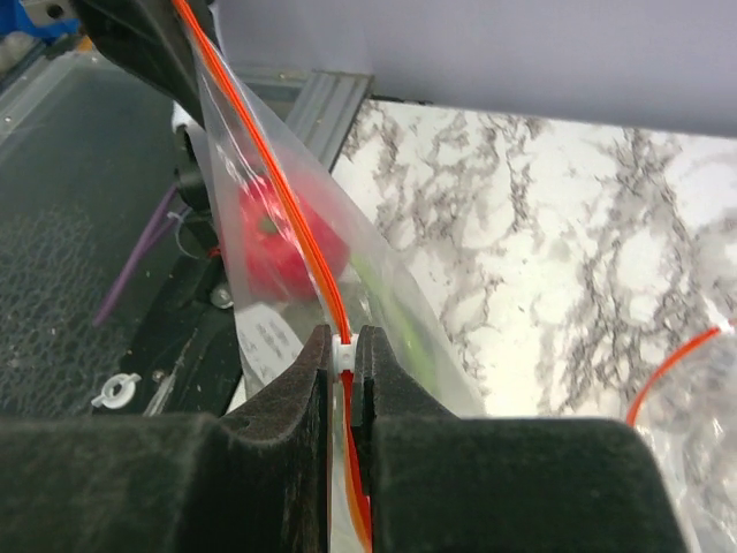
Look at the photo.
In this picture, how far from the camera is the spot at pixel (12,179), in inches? 24.1 inches, roughly.
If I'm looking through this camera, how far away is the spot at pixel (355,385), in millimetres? Looks like 94 millimetres.
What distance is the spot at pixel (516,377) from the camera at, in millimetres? It's roughly 401 millimetres from the lens.
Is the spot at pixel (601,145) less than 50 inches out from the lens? yep
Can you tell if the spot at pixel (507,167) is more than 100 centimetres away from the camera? nope
